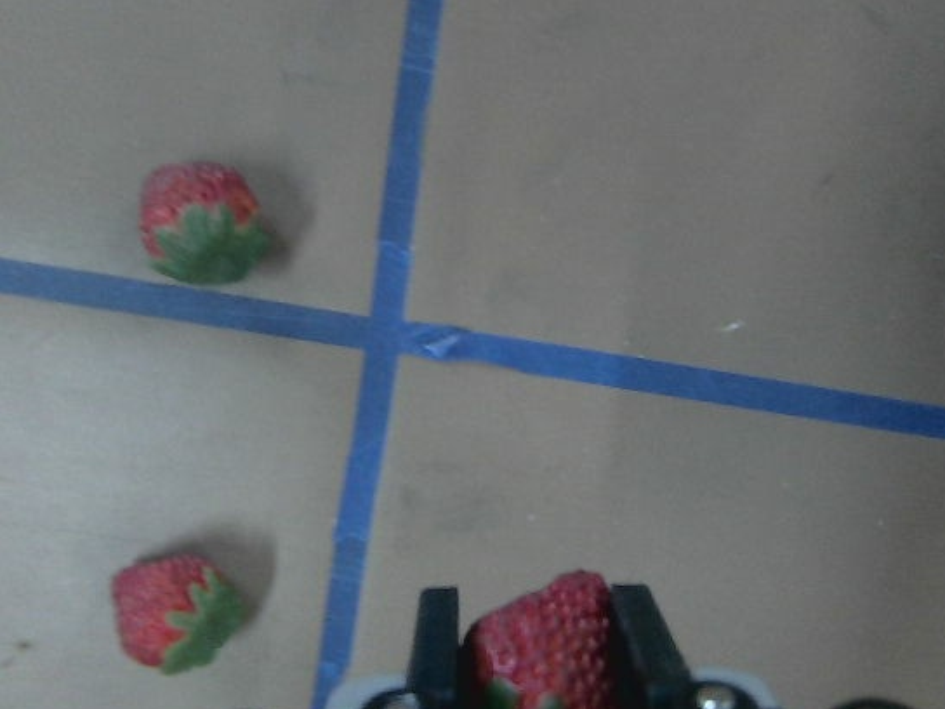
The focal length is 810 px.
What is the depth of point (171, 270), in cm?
20.8
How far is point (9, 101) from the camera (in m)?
0.226
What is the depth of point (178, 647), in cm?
21.5
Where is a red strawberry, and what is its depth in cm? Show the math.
Location: (179, 609)
Edge pixels: (168, 559), (190, 668)
Span in pixels = sqrt((190 - 168)^2 + (668 - 559)^2) = 111 px
Actual span ≈ 3.0 cm
Distance from the camera = focal length * actual span / span in pixels = 810 * 3.0 / 111 = 21.9 cm
